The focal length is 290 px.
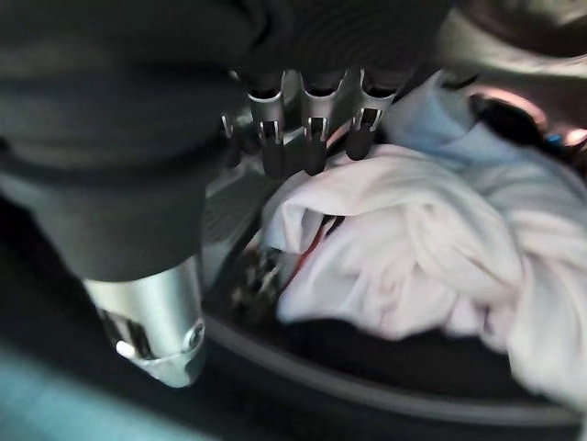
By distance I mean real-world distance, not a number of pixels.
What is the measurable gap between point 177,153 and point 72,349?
118 mm

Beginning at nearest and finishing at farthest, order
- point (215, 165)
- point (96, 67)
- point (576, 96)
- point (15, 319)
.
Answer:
point (96, 67) < point (215, 165) < point (15, 319) < point (576, 96)

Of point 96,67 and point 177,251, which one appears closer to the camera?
point 96,67

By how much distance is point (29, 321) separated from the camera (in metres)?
0.124

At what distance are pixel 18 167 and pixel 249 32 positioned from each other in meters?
0.045

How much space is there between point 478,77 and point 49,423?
30.6 cm

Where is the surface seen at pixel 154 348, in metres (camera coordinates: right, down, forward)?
(-0.036, 0.033, 0.083)

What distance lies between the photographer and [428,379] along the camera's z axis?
0.152m

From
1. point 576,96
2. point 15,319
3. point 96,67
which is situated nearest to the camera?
point 96,67

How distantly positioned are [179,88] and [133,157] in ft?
0.048

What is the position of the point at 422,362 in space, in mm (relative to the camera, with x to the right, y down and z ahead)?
(76, 68, 155)

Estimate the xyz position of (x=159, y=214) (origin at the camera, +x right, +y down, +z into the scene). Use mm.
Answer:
(-26, -4, 62)

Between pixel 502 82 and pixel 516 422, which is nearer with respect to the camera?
pixel 516 422

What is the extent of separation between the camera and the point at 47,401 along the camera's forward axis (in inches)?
4.69

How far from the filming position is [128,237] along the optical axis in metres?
0.062

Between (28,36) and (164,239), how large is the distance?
0.040m

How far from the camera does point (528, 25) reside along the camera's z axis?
0.183 metres

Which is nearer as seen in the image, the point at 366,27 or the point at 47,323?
the point at 366,27

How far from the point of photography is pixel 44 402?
11.9 centimetres

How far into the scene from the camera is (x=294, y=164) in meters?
0.166

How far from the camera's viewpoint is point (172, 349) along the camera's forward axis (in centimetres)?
8.6

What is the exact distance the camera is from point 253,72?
0.189 feet
